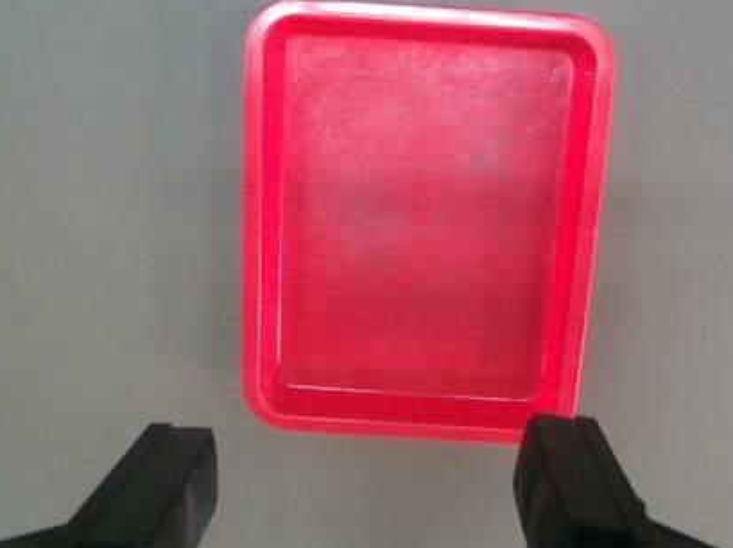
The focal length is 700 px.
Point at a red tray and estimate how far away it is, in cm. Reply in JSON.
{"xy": [425, 144], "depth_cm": 53.3}
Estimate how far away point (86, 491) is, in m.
0.600
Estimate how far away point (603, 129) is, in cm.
50.1
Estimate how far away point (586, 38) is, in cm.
49.0
